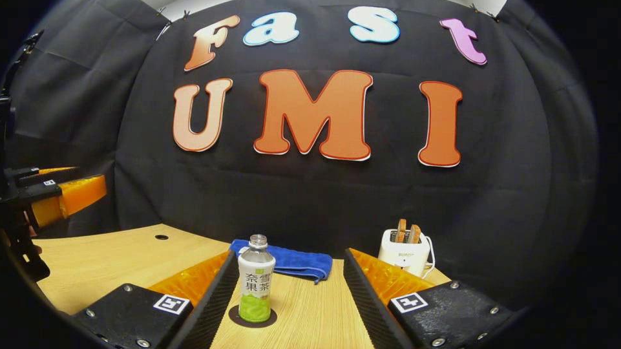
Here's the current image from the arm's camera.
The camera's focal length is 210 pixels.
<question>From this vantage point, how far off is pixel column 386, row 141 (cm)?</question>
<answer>Pixel column 386, row 141 sits about 51.9 centimeters away.</answer>
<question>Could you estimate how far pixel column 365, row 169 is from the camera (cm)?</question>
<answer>53.4 centimeters or so.</answer>
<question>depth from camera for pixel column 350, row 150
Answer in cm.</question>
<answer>Around 53.4 centimeters.</answer>
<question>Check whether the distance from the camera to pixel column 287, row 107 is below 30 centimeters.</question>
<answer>No.</answer>
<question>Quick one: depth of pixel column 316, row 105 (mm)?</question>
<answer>That's 547 millimeters.</answer>
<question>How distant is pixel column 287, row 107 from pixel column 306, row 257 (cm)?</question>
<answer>Straight line: 49.1 centimeters.</answer>
